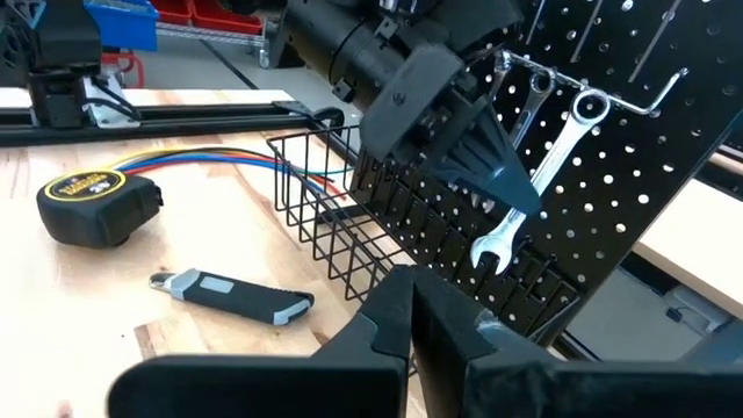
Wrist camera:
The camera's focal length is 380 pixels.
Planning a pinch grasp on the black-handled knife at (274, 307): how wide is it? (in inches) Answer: That'd be about 1.2 in.
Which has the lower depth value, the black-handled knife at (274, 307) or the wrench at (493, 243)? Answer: Going with the wrench.
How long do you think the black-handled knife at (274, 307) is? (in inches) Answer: close to 6.0 in
